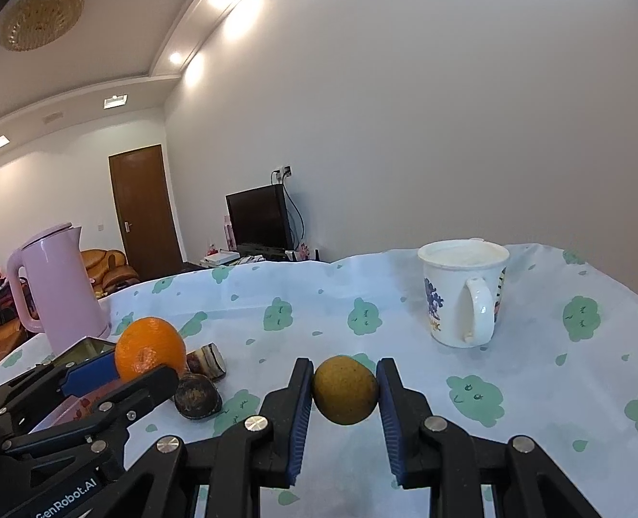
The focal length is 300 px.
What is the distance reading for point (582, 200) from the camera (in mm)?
742

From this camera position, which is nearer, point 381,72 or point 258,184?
point 381,72

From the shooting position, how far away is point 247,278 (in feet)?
1.51

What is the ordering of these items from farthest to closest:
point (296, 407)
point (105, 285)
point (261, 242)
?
point (105, 285), point (261, 242), point (296, 407)

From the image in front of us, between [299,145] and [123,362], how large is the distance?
5.995ft

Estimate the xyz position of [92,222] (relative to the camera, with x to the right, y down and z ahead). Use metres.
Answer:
(-3.265, -0.620, 3.319)

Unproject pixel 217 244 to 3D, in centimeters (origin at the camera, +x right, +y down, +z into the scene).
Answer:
(-110.9, -17.4, 311.1)

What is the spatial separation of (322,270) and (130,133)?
4693 millimetres

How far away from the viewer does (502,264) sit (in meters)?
0.24

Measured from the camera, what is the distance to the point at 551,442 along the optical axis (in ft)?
0.42

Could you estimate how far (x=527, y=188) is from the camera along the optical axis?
2.987 feet

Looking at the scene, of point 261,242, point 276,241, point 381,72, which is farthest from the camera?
point 261,242

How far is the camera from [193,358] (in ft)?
0.91

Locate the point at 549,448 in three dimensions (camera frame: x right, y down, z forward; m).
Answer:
(0.156, 0.125, 0.123)

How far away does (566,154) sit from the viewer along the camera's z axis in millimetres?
747

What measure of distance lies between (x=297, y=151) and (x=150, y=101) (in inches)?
133.23

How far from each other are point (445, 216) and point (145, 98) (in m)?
4.33

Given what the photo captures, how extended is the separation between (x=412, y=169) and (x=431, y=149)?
0.14m

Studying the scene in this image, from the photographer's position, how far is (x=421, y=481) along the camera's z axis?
0.06 m

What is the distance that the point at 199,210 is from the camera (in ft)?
10.80

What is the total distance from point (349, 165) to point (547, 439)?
1543mm

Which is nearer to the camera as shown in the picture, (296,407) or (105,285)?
(296,407)

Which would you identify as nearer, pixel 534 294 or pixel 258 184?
pixel 534 294
